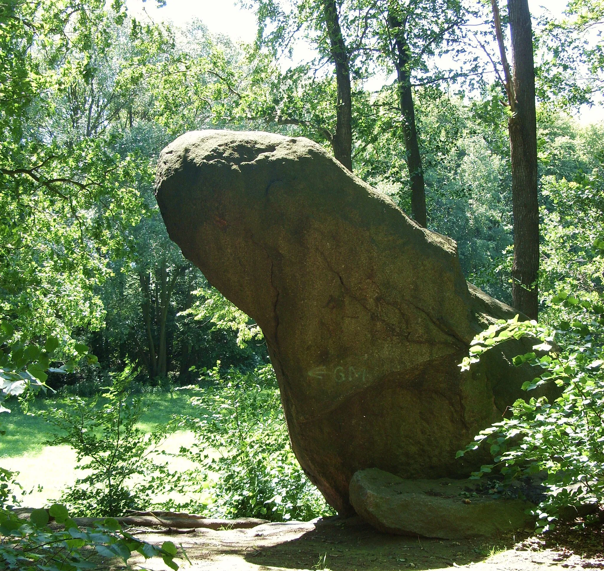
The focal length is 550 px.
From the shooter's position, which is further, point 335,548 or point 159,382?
point 159,382

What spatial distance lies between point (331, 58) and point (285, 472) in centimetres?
787

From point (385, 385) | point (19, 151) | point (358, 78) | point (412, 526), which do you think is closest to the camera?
point (412, 526)

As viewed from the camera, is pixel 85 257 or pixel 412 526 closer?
pixel 412 526

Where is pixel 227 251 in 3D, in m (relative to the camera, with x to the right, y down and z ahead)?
(-0.67, -0.31, 4.93)

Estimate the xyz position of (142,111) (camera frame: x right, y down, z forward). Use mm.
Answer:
(-7690, -8385, 26594)

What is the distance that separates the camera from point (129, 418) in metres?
6.91

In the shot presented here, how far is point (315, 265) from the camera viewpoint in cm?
479

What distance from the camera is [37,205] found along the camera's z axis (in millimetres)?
9305

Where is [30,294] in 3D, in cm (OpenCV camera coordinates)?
(-427, 14, 870)

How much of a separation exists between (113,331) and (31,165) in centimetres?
1393

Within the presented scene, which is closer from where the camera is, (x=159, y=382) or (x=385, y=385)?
(x=385, y=385)

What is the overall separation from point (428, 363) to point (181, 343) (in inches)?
860

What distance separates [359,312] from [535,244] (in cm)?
398

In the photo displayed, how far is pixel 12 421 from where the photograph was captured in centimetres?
1577

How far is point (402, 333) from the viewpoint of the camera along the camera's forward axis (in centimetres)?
476

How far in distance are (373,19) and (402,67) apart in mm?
1192

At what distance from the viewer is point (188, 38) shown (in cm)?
2745

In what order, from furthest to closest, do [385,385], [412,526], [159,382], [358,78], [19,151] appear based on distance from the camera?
1. [159,382]
2. [358,78]
3. [19,151]
4. [385,385]
5. [412,526]

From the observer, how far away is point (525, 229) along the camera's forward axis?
7648 mm

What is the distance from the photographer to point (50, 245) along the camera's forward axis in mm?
12328

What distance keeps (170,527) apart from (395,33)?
8.94m

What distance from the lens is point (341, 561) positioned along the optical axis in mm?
3797
